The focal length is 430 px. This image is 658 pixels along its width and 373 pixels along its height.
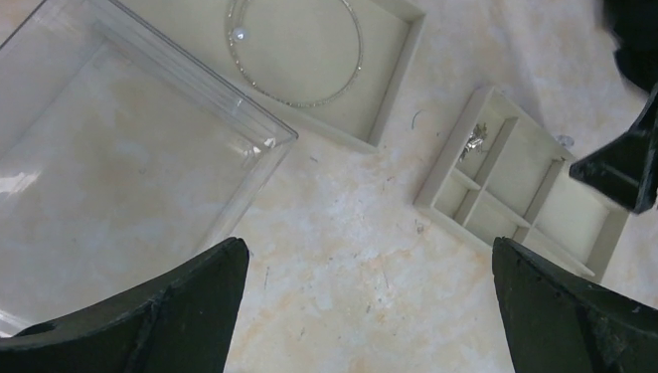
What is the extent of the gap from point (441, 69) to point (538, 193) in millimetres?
168

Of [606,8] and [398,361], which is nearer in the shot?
[398,361]

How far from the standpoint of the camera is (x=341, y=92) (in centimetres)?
36.5

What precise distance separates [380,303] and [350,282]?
0.035 meters

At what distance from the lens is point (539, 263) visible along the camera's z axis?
0.111 m

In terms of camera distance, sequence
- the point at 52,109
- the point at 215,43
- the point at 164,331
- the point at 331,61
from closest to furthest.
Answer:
1. the point at 164,331
2. the point at 52,109
3. the point at 215,43
4. the point at 331,61

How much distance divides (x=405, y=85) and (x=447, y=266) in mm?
175

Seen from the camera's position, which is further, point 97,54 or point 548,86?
point 548,86

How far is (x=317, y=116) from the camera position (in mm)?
360

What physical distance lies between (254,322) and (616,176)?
314 mm

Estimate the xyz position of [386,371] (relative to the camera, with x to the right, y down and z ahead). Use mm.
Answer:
(52, 167, 381)

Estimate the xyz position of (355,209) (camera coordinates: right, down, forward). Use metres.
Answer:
(0.024, 0.020, 0.373)

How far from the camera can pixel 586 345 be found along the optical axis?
0.261 feet

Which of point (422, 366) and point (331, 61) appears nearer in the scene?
point (331, 61)

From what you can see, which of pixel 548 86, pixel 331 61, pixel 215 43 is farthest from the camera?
pixel 548 86

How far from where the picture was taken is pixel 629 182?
314 mm

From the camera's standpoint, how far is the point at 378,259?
38.0cm

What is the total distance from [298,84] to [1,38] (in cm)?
19.7

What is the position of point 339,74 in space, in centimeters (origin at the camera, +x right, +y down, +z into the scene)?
(1.0, -9.5, 36.7)

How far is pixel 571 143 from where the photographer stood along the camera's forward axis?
17.76 inches

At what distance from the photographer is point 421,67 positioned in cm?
39.5

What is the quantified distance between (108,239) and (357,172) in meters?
0.196

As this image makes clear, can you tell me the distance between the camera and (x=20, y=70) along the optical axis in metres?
0.303
